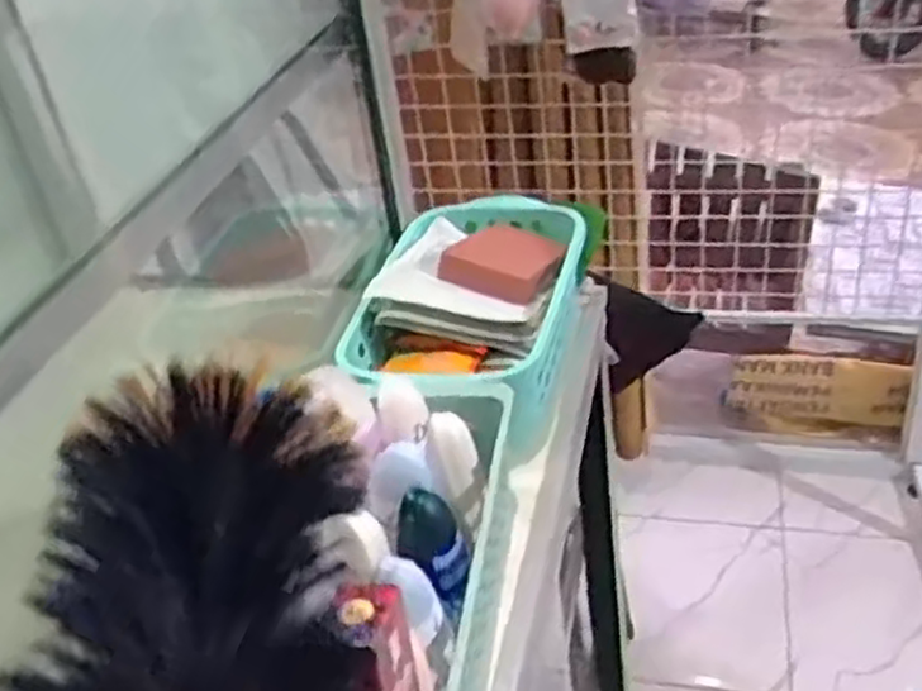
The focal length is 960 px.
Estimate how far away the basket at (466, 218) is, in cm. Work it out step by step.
Edge pixels: (336, 363), (600, 238)
Real size ≈ 21.5 cm
Size in the image = √((600 − 336)² + (363 − 238)²) = 292 px
Depth = focal length × real size ÷ size in the image = 960 × 21.5 ÷ 292 = 70.7 cm
